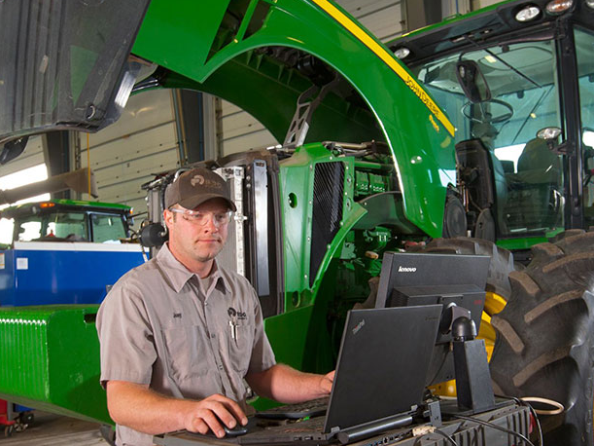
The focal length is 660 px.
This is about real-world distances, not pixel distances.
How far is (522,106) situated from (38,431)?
5.30 metres

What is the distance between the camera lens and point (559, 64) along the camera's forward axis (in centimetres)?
356

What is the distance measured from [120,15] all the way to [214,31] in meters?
0.39

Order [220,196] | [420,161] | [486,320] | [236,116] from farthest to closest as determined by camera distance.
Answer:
1. [236,116]
2. [420,161]
3. [486,320]
4. [220,196]

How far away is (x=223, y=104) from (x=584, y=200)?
26.7ft

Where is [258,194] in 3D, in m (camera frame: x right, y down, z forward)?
(-0.17, -0.13, 2.89)

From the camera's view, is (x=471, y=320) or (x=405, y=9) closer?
(x=471, y=320)

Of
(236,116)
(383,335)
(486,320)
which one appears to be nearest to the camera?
(383,335)

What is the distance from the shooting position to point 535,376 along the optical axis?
217 cm

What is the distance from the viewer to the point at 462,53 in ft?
12.5

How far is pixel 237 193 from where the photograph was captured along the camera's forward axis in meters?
2.88

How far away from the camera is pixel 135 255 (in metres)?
5.27

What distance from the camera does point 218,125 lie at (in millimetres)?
11069

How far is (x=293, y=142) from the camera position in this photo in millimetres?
3388

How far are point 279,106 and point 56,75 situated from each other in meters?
1.55

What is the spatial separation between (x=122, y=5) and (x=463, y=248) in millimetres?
1668

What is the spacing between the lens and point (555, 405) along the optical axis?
6.82ft

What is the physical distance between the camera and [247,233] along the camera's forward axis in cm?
288

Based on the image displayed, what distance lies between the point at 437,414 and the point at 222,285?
939 millimetres

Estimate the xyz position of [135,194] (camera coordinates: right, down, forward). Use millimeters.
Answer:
(-3025, -536, 12465)

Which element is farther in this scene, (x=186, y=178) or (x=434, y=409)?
(x=186, y=178)

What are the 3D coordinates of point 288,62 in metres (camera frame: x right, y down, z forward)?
(-0.04, -0.84, 3.49)

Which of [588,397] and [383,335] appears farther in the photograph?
[588,397]
